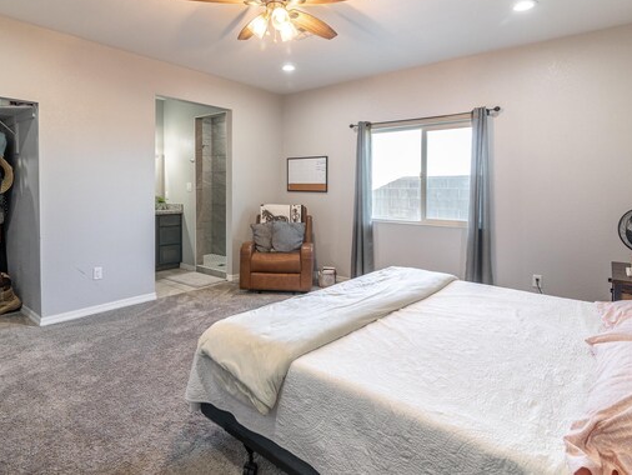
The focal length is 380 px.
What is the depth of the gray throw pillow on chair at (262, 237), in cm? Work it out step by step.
Opposite edges: (261, 222), (261, 251)
True span ≈ 35.4 cm
Span in the image = 251 - 222 = 29 px
Distance = focal length * true span / span in the image = 380 * 35.4 / 29 = 463.9 cm
